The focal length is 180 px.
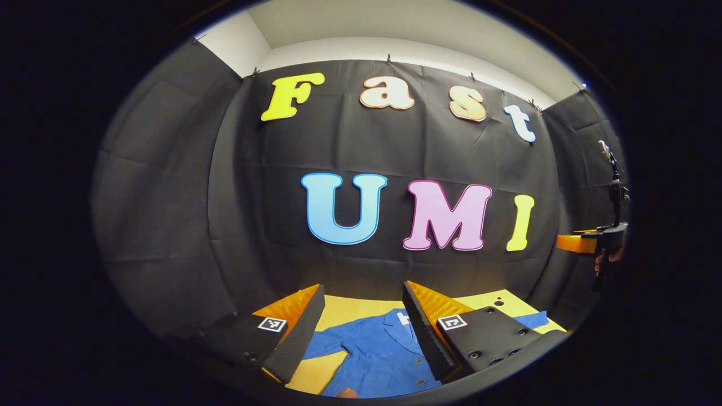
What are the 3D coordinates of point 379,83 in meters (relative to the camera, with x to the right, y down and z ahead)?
(0.082, -0.621, 0.606)

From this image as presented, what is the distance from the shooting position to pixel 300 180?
69.1 cm

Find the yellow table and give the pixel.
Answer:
[355,310]

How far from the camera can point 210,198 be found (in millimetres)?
600

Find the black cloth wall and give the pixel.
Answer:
(198, 226)

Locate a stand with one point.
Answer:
(612,226)

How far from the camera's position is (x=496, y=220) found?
61.1 centimetres

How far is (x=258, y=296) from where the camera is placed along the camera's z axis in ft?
2.33

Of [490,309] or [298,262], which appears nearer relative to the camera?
[490,309]

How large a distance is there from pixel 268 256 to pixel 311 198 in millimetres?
402

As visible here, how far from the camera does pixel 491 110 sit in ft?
1.71

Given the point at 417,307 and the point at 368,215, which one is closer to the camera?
the point at 417,307

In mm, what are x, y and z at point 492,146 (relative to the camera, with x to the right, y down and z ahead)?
(539, -290, 556)

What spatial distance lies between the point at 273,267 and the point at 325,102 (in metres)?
0.89

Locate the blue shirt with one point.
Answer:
[378,356]

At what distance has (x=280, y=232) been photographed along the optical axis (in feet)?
2.41

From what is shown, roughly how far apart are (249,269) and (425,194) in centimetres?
87.8

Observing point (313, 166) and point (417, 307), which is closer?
point (417, 307)

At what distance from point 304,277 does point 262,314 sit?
765 mm

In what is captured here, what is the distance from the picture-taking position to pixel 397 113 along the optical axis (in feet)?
2.02

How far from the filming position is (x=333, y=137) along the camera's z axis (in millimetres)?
656
